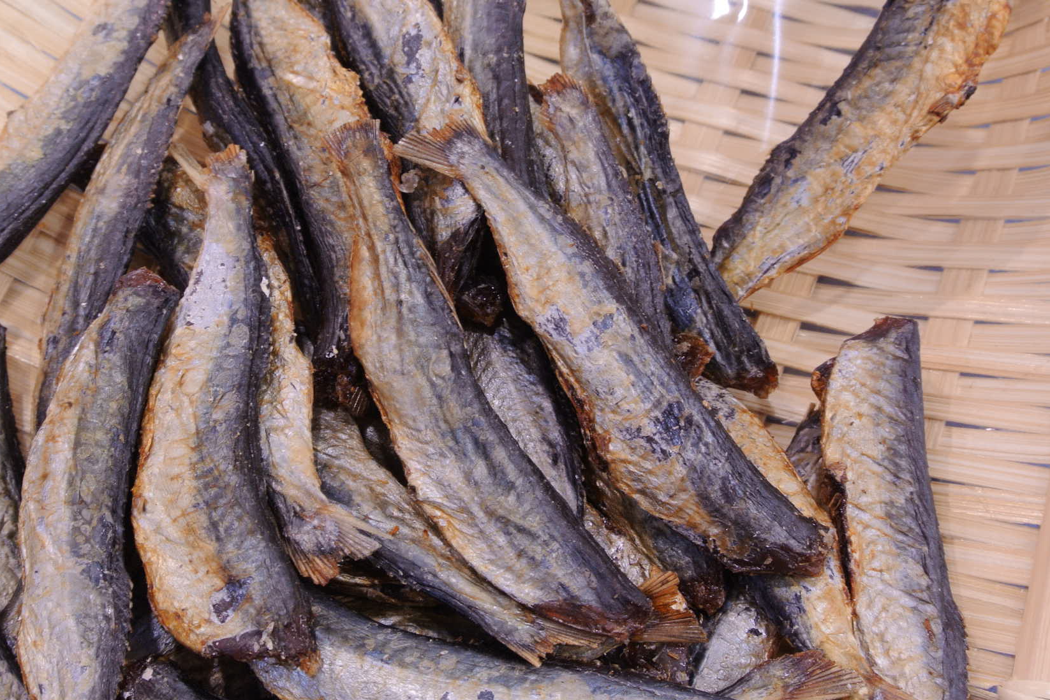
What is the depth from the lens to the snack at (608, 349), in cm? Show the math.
Opposite edges: (424, 135), (769, 572)
Actual size parallel to the image plane ≈ 12.8 cm
Size in pixels = √((769 - 424)² + (572 - 135)²) = 557 px
Focal length ≈ 1750 px
Distance from the camera = focal length · actual size / size in pixels = 1750 · 12.8 / 557 = 40.2 cm
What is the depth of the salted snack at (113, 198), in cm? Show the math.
Opposite edges: (182, 37), (40, 424)
Actual size parallel to the image plane ≈ 10.1 cm
Size in pixels = √((182 - 40)² + (424 - 37)²) = 412 px
Distance from the camera = focal length · actual size / size in pixels = 1750 · 10.1 / 412 = 42.9 cm
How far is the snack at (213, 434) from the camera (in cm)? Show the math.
Opposite edges: (213, 157), (280, 658)
Actual size parallel to the image plane ≈ 9.8 cm
Size in pixels = √((280 - 213)² + (658 - 157)²) = 505 px
Distance from the camera = focal length · actual size / size in pixels = 1750 · 9.8 / 505 = 34.0 cm
